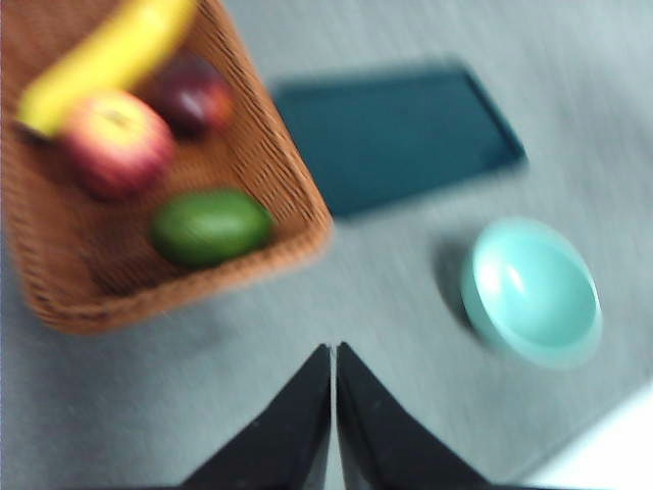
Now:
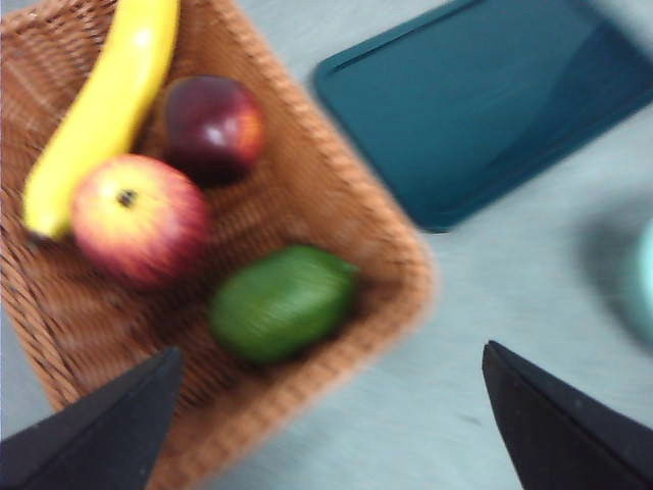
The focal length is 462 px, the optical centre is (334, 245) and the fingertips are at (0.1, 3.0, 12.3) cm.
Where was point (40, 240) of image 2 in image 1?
[25, 134]
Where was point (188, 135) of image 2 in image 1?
[172, 94]
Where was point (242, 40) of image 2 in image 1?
[230, 45]
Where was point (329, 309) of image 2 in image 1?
[248, 234]
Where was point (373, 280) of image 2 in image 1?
[285, 227]
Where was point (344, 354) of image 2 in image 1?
[253, 263]
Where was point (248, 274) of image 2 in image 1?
[193, 197]
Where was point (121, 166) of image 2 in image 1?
[117, 95]
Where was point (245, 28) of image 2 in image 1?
[234, 38]
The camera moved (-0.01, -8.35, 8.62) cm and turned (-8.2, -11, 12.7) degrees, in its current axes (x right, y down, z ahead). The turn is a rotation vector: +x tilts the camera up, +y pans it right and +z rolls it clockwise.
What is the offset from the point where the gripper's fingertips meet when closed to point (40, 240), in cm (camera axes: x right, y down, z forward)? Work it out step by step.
In image 1: (25, 134)
Lens distortion: small
Corrected for the turn = (25, 134) rotated by (8.2, 11, -12.7) degrees = (110, 135)
Parallax in y = 135 - 240 = -105 px
Pixels from centre = 135 - 245 = -110 px
Depth = (focal length * move down - pixels from centre * move ahead) / parallax = (462 * (-8.35) - (-110) * 8.62) / (-105) = (-3857.7 - (-948.2)) / (-105) = -2909.5 / (-105) = 27.7 cm
Right of the camera = (x - centre x) * depth / focal length = (40 - 334) * 27.7 / 462 = -17.6 cm
Down from the camera = (y - centre y) * depth / focal length = (240 - 245) * 27.7 / 462 = -0.3 cm
From the fingertips = (right, down, depth) - fingertips = (-17.6, -0.3, 27.7) - (0.1, 3.0, 12.3) = (-17.7, -3.3, 15.4) cm
Between the fingers? no
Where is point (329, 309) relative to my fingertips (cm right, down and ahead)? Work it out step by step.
In image 1: (248, 234)
Lens distortion: small
Corrected for the turn = (248, 234) rotated by (8.2, 11, -12.7) degrees = (329, 178)
Parallax in y = 178 - 309 = -131 px
Pixels from centre = 178 - 245 = -67 px
Depth = (focal length * move down - pixels from centre * move ahead) / parallax = (462 * (-8.35) - (-67) * 8.62) / (-131) = (-3857.7 - (-577.54)) / (-131) = -3280.16 / (-131) = 25.0 cm
Right of the camera = (x - centre x) * depth / focal length = (329 - 334) * 25.0 / 462 = -0.3 cm
Down from the camera = (y - centre y) * depth / focal length = (309 - 245) * 25.0 / 462 = 3.5 cm
From the fingertips = (right, down, depth) - fingertips = (-0.3, 3.5, 25.0) - (0.1, 3.0, 12.3) = (-0.4, 0.5, 12.7) cm
Between the fingers? no
